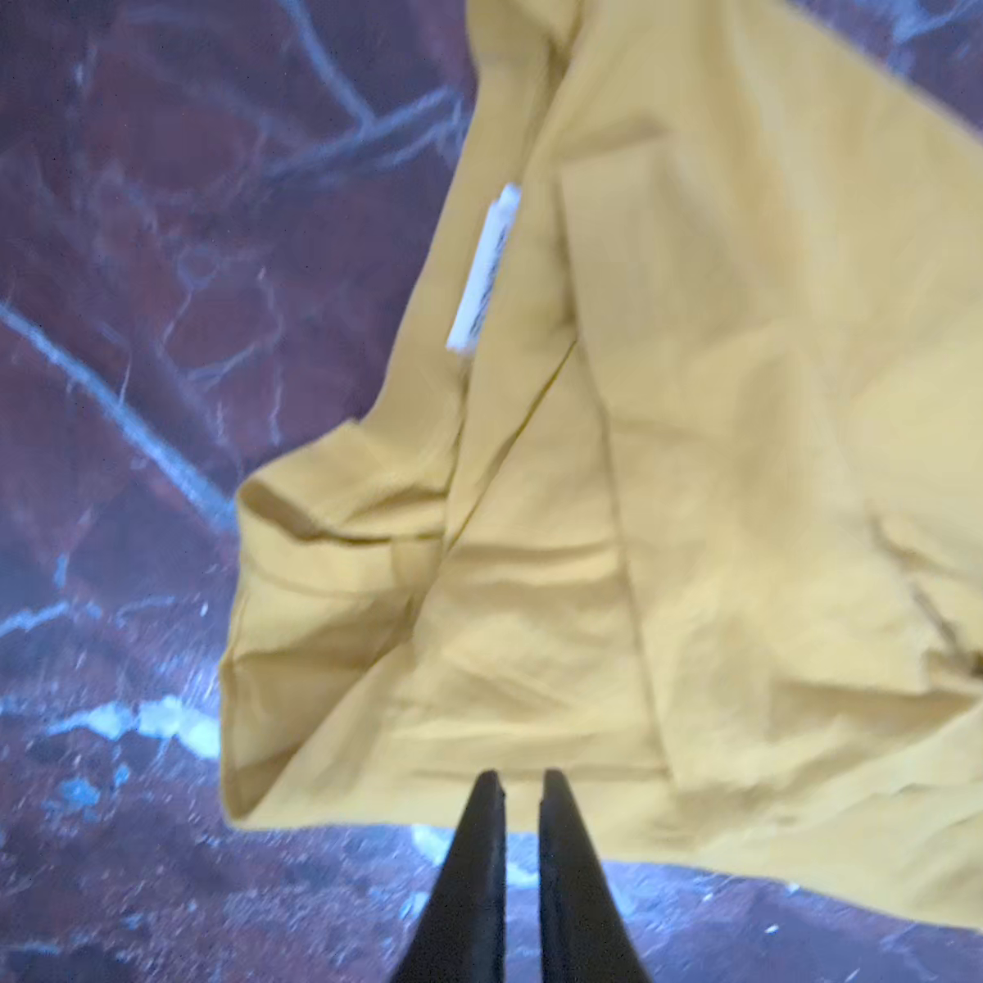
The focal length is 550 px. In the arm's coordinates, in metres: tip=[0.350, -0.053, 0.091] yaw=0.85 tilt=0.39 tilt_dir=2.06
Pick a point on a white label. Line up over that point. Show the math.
White label: at (483, 268)
Going straight down, the gripper lands at: (482, 664)
Error right in the picture ≈ 0.003 m
Error up in the picture ≈ 0.104 m
Picture right, in the arm's axes = (cos(yaw), sin(yaw)) = (cos(0.85), sin(0.85)) = (0.660, 0.751)
Picture up, in the arm's axes = (-sin(yaw), cos(yaw)) = (-0.751, 0.660)
Move = error right × picture right + error up × picture up = 0.003 × (0.660, 0.751) + 0.104 × (-0.751, 0.660) = (-0.076, 0.071) m
Target = tip + move = (0.350, -0.053) + (-0.076, 0.071) = (0.274, 0.018) m
Distance to move = √((-0.076)² + 0.071²) = 0.104 m
Lined up already (within 0.02 m)? 0.104 ≥ 0.02, so no
